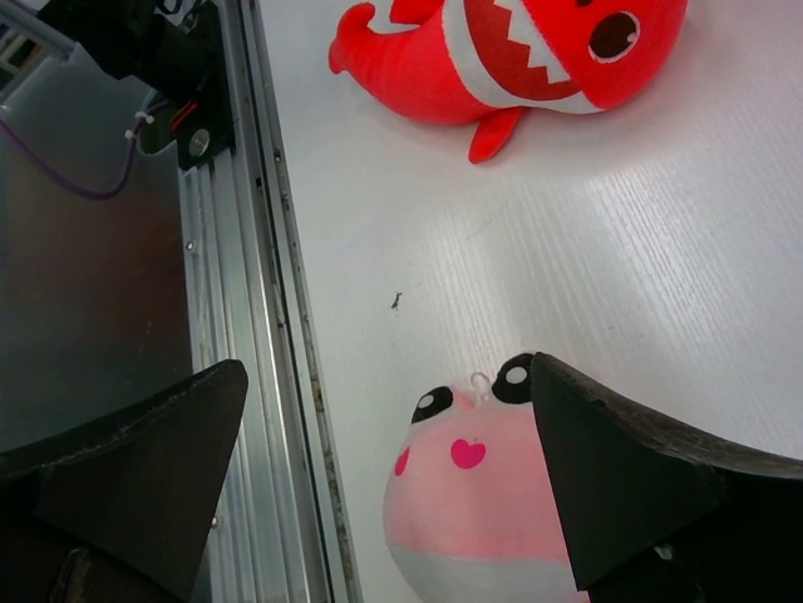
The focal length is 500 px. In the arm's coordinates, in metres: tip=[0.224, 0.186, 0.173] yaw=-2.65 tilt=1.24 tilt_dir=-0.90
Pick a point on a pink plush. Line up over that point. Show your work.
Pink plush: pixel (472, 524)
Where the gripper would land: (490, 403)
Gap right in the image ~ -0.004 m
Gap up in the image ~ -0.050 m
Image right, in the arm's axes = (cos(yaw), sin(yaw)) = (cos(-2.65), sin(-2.65)) = (-0.882, -0.472)
Image up, in the arm's axes = (-sin(yaw), cos(yaw)) = (0.472, -0.882)
Move = gap right * image right + gap up * image up = -0.004 * (-0.882, -0.472) + (-0.050) * (0.472, -0.882) = (-0.020, 0.046) m
Goal = tip + move = (0.224, 0.186) + (-0.020, 0.046) = (0.204, 0.232) m
Distance to move = sqrt((-0.020)**2 + 0.046**2) = 0.050 m
Already lined up (within 0.02 m)? 0.050 >= 0.02, so no
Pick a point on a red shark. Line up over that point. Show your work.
Red shark: pixel (481, 62)
Where the gripper would land: (490, 403)
Gap right in the image ~ 0.013 m
Gap up in the image ~ 0.178 m
Image right, in the arm's axes = (cos(yaw), sin(yaw)) = (cos(-2.65), sin(-2.65)) = (-0.882, -0.472)
Image up, in the arm's axes = (-sin(yaw), cos(yaw)) = (0.472, -0.882)
Move = gap right * image right + gap up * image up = 0.013 * (-0.882, -0.472) + 0.178 * (0.472, -0.882) = (0.073, -0.163) m
Goal = tip + move = (0.224, 0.186) + (0.073, -0.163) = (0.297, 0.023) m
Distance to move = sqrt(0.073**2 + (-0.163)**2) = 0.179 m
Already lined up (within 0.02 m)? 0.179 >= 0.02, so no
